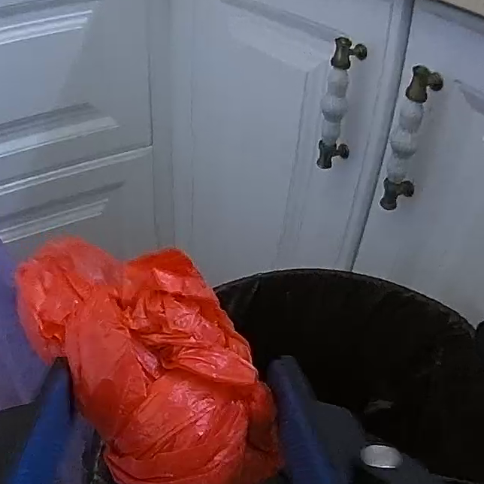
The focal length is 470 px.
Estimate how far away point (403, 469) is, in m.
0.068
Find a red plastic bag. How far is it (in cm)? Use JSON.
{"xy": [166, 379], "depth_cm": 9.9}
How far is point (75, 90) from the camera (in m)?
0.610
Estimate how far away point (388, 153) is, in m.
0.329
